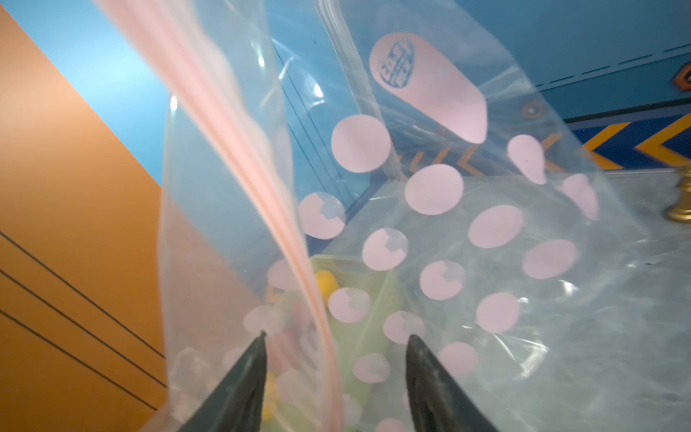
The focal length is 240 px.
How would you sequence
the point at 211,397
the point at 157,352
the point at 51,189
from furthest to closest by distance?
1. the point at 157,352
2. the point at 51,189
3. the point at 211,397

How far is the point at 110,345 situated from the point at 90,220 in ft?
0.73

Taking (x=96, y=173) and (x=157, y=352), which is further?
(x=157, y=352)

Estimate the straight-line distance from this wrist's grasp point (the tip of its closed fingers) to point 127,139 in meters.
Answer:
0.56

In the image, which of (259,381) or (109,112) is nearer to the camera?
(259,381)

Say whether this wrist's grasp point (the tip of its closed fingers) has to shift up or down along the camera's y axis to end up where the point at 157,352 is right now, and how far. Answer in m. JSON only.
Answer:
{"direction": "down", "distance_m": 0.222}

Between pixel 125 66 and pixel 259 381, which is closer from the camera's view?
pixel 259 381

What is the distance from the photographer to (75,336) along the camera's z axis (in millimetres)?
424

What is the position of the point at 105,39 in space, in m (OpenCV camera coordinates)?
(-0.409, -0.283, 0.424)

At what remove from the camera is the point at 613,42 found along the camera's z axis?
1.293 feet

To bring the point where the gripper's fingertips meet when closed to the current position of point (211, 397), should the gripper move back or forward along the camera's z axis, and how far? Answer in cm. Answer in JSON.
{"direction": "back", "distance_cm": 2.9}

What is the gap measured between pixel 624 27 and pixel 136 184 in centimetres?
86.6

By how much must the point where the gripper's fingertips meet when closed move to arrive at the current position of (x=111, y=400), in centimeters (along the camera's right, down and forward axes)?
(-43.0, 28.6, 36.3)

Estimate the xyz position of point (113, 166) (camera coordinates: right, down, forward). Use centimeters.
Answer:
(-40.9, -7.7, 44.0)

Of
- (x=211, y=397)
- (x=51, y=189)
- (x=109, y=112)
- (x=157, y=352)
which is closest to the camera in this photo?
(x=211, y=397)

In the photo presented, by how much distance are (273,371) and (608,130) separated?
68.2 centimetres

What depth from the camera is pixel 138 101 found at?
458mm

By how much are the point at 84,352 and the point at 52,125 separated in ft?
1.21

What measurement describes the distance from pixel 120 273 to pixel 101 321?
0.276ft

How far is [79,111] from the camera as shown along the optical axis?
41.0cm

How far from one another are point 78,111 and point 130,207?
0.17 meters

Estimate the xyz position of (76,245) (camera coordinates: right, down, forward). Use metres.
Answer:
(-0.452, 0.055, 0.418)

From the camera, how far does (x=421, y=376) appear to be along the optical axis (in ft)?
0.26

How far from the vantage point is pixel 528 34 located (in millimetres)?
452

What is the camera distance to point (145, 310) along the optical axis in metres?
0.48

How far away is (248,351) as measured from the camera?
0.08 metres

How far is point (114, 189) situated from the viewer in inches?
17.46
